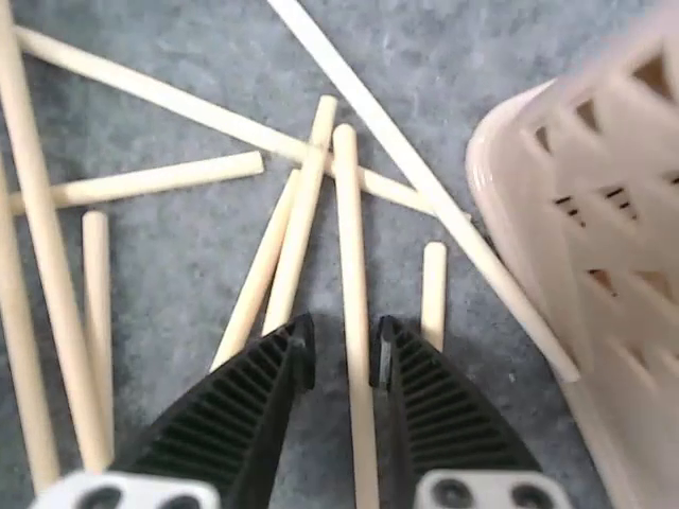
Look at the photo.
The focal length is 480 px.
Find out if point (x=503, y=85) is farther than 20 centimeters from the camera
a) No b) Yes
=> a
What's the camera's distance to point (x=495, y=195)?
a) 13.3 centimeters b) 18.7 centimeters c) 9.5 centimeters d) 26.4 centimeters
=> a
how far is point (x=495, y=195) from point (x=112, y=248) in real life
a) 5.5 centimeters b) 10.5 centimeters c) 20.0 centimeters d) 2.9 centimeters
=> b
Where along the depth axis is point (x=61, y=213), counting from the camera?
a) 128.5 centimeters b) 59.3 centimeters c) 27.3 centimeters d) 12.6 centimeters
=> d
